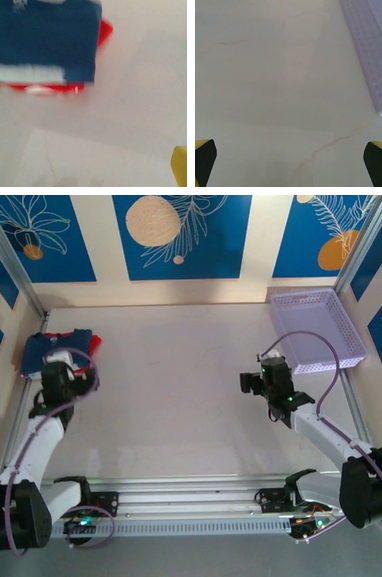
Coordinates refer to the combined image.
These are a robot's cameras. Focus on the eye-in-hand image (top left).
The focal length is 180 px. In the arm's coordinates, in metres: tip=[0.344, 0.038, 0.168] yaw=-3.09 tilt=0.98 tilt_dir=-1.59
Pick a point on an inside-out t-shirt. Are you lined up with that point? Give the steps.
Inside-out t-shirt: at (24, 40)
Going straight down, the gripper lands at: (70, 177)
Gap right in the picture ≈ -0.068 m
Gap up in the picture ≈ 0.165 m
Picture right, in the arm's axes = (cos(yaw), sin(yaw)) = (cos(-3.09), sin(-3.09)) = (-0.999, -0.052)
Picture up, in the arm's axes = (-sin(yaw), cos(yaw)) = (0.052, -0.999)
Move = gap right * picture right + gap up * picture up = -0.068 * (-0.999, -0.052) + 0.165 * (0.052, -0.999) = (0.077, -0.161) m
Goal = tip + move = (0.344, 0.038) + (0.077, -0.161) = (0.421, -0.123) m
Length of the move = sqrt(0.077^2 + (-0.161)^2) = 0.178 m
Lined up (within 0.02 m)? 0.178 >= 0.02, so no
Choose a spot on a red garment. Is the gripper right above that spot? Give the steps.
Red garment: at (105, 30)
Going straight down, the gripper lands at: (70, 177)
Gap right in the picture ≈ 0.057 m
Gap up in the picture ≈ 0.233 m
Picture right, in the arm's axes = (cos(yaw), sin(yaw)) = (cos(-3.09), sin(-3.09)) = (-0.999, -0.052)
Picture up, in the arm's axes = (-sin(yaw), cos(yaw)) = (0.052, -0.999)
Move = gap right * picture right + gap up * picture up = 0.057 * (-0.999, -0.052) + 0.233 * (0.052, -0.999) = (-0.045, -0.236) m
Goal = tip + move = (0.344, 0.038) + (-0.045, -0.236) = (0.299, -0.198) m
Length of the move = sqrt((-0.045)^2 + (-0.236)^2) = 0.240 m
Lined up (within 0.02 m)? 0.240 >= 0.02, so no
